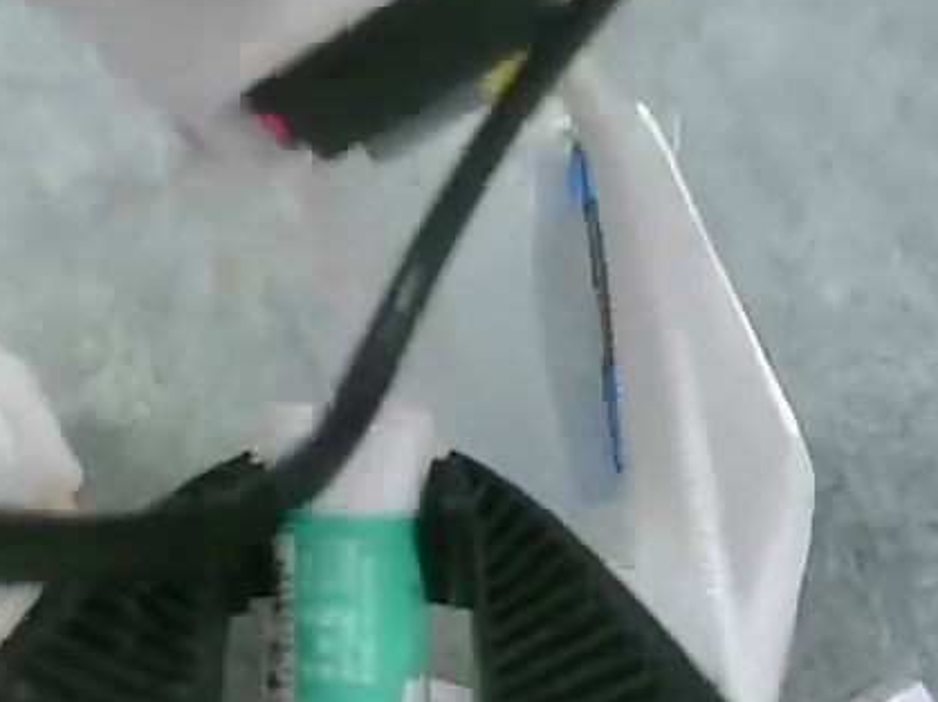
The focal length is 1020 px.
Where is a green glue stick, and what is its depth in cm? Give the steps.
Position in the image: (346, 647)
Edge pixels: (267, 654), (427, 655)
Span in the image = sqrt((427 - 267)^2 + (655 - 654)^2) = 160 px
Real span ≈ 1.9 cm
Depth = focal length * real span / span in the image = 1020 * 1.9 / 160 = 12.1 cm
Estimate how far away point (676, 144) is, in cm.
32.9
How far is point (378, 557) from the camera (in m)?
0.123
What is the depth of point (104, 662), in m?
0.095
